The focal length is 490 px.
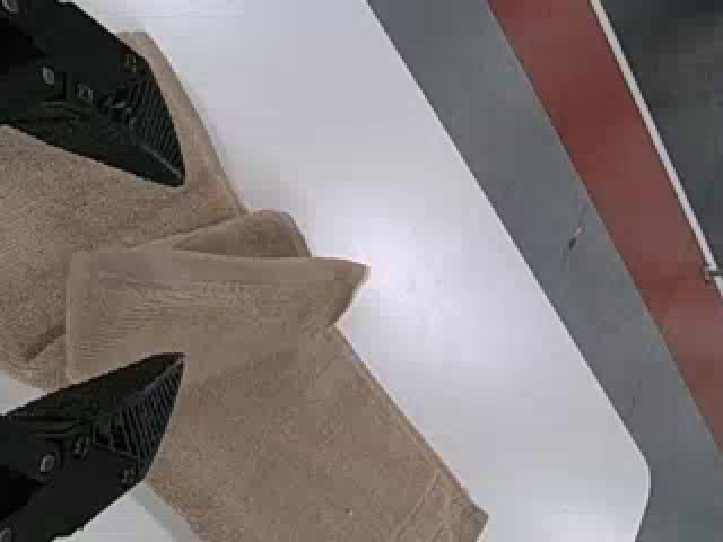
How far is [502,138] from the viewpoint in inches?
74.80

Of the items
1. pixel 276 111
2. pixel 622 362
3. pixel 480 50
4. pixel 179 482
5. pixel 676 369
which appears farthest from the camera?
pixel 676 369

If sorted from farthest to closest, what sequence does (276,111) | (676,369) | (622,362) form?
(676,369)
(622,362)
(276,111)

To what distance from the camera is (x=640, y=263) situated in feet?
8.122

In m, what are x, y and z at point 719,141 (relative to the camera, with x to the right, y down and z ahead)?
(2.480, -0.900, 3.347)

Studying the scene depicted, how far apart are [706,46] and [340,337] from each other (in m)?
4.228

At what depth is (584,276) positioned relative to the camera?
2.143 metres

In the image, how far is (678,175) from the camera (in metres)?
2.869

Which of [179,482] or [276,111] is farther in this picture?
[276,111]

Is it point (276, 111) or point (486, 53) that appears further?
point (486, 53)

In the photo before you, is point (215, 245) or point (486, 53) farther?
point (486, 53)

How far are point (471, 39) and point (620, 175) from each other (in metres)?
1.137

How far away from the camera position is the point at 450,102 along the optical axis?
174.4 cm

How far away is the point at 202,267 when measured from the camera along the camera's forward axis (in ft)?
1.005

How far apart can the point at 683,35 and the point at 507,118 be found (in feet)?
7.165

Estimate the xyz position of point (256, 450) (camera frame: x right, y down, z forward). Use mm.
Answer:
(-74, 126, 342)

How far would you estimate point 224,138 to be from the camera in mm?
355

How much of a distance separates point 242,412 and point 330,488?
0.097m

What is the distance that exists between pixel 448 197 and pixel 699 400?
2.976m

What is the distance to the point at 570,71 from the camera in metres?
2.272

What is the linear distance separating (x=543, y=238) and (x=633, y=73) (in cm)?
139.7

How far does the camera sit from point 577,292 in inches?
82.54

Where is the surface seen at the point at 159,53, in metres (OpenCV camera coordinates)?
(-0.137, -0.148, 0.330)
